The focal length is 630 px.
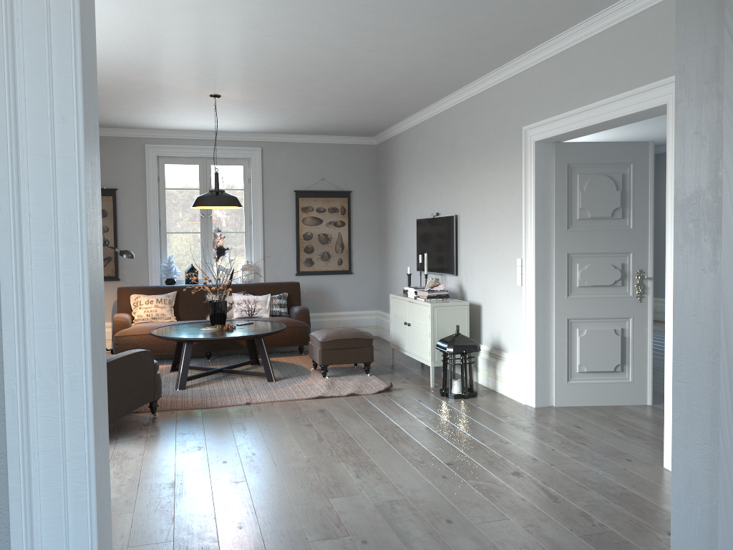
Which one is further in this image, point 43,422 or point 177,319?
point 177,319

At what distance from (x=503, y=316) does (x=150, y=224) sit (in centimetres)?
473

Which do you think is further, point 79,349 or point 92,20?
point 92,20

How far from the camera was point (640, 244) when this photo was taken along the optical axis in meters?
4.95

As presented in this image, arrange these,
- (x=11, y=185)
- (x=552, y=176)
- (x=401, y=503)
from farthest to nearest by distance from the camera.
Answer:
(x=552, y=176) > (x=401, y=503) > (x=11, y=185)

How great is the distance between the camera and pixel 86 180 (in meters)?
1.12

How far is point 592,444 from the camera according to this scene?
4070mm

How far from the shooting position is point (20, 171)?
1.07 meters

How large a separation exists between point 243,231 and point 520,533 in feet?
20.3

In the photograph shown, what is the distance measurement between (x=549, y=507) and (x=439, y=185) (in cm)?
413

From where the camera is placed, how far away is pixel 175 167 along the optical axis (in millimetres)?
8078

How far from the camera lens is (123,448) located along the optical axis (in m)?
4.10

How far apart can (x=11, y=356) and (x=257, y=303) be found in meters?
6.45

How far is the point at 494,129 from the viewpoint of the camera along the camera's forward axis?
5.52 metres

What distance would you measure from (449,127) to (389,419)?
3155 millimetres

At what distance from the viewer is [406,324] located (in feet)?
20.6

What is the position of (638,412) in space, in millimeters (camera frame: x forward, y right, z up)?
(4808, 2063, -1069)

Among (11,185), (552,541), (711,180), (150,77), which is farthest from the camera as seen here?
(150,77)

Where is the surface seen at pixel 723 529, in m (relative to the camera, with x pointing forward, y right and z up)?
(1.58, 0.89, -0.65)

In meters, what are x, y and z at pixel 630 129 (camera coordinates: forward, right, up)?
(8.31, 3.45, 1.85)

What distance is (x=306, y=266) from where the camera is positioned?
8.54m

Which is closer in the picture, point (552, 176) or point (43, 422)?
point (43, 422)

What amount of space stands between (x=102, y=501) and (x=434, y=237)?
5752 mm
